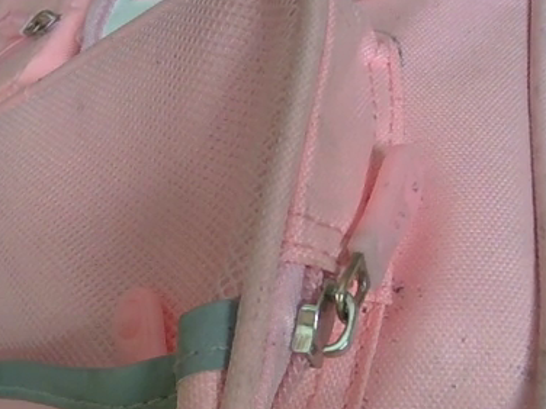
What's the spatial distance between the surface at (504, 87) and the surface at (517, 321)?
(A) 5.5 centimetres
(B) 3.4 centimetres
A
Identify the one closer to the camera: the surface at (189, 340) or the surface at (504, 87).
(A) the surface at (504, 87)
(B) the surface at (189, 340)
B
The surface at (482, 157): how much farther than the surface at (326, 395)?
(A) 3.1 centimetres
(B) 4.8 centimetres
A
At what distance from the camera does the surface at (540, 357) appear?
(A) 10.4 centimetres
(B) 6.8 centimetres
A
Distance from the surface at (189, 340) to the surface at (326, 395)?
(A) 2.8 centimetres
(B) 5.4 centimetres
A
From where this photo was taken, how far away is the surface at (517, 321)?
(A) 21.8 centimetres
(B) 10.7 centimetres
B
